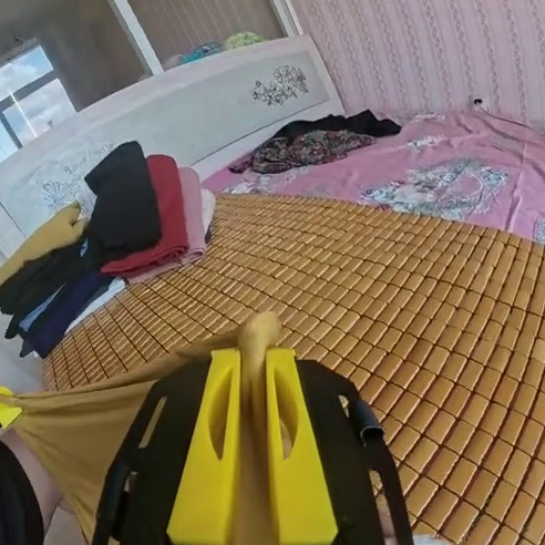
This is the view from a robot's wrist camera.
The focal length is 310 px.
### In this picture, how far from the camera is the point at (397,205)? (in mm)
About 722 mm.

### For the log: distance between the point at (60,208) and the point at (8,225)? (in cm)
About 21.8 cm.

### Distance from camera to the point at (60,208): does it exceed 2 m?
No.

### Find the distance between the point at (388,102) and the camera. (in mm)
About 1608 mm.

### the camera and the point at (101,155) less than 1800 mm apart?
Yes.

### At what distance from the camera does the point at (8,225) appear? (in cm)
About 94.5 cm.

